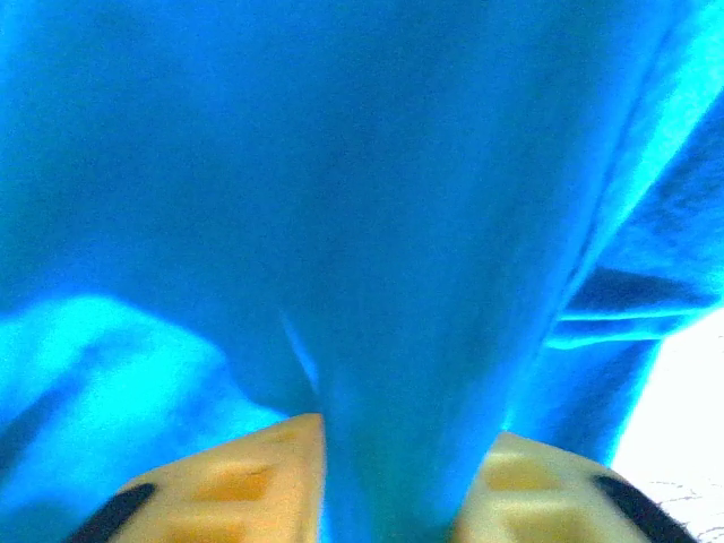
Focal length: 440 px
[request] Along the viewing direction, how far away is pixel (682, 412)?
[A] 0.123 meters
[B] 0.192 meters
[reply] B
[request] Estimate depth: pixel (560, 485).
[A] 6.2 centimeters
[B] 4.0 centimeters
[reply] A
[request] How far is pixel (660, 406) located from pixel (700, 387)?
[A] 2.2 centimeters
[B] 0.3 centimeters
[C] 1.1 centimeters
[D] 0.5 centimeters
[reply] A
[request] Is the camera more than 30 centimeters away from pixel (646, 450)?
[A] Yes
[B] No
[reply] B
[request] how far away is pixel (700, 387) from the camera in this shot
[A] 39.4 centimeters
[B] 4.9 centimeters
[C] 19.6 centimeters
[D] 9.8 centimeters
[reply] C
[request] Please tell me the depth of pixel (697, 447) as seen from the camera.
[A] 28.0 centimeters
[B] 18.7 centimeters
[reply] B
